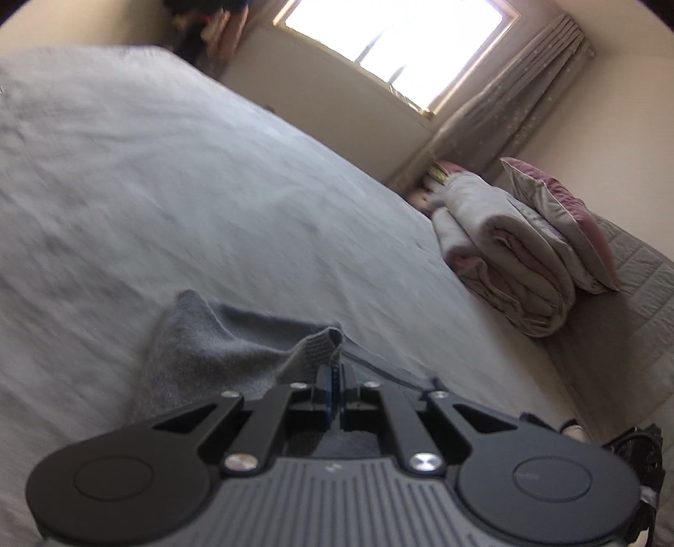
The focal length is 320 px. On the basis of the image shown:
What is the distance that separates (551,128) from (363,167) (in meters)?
1.45

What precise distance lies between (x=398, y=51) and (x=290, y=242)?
217.4 cm

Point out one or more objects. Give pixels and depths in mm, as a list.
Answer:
- sweater [218,337]: 186 mm
- bed [169,189]: 306 mm
- pink pillow [555,213]: 807 mm

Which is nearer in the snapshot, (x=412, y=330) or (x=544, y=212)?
(x=412, y=330)

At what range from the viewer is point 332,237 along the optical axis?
1.578 ft

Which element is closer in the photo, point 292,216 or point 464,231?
point 292,216

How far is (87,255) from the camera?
180mm

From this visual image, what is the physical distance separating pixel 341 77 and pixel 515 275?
1.74 metres

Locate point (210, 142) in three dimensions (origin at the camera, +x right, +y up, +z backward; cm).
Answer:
(-21.8, 27.4, -48.3)

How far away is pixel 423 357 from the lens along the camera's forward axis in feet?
1.24

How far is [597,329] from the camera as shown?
775mm

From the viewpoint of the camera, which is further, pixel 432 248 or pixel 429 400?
pixel 432 248

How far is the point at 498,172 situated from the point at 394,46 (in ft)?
3.86

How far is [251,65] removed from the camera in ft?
5.43

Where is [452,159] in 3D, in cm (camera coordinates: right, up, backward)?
(81.2, 93.0, -188.9)

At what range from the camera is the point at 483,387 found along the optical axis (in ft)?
1.39

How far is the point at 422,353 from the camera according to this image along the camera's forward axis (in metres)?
0.39

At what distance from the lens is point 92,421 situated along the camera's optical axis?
0.383 ft
